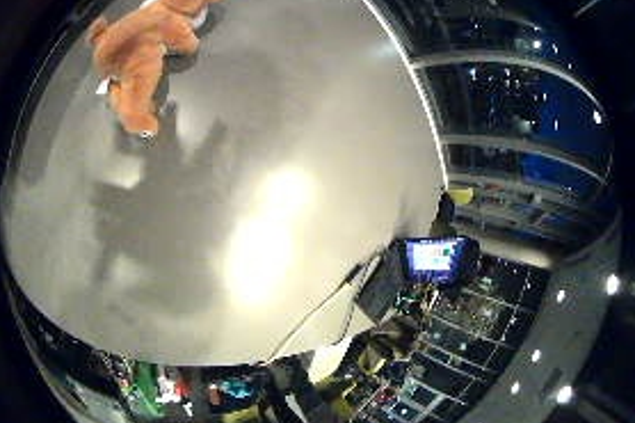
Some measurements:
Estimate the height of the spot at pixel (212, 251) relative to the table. Its height is 0.000 m.
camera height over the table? The camera is at 0.225 m.
